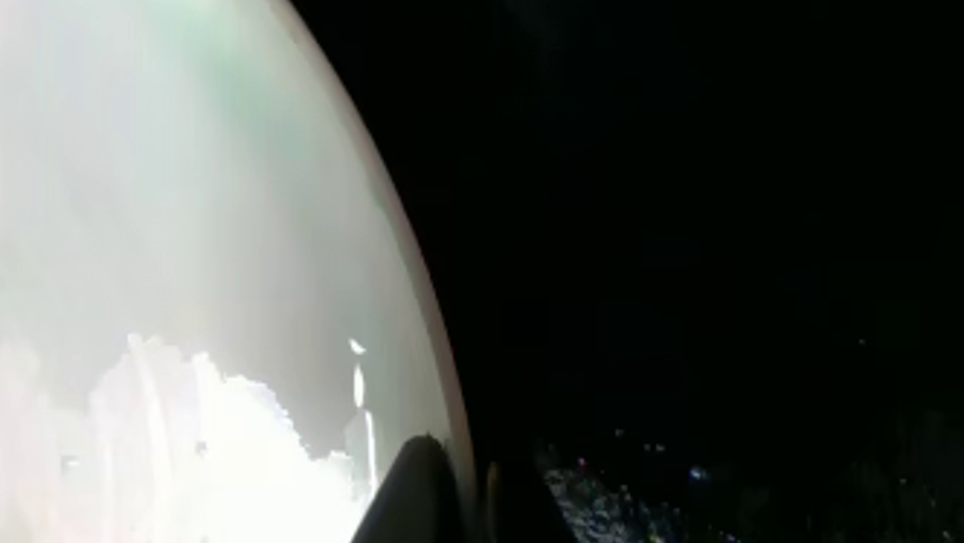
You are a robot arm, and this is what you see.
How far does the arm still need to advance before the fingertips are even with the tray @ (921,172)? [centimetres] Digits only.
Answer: 1.4
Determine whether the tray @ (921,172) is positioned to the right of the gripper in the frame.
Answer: Yes.
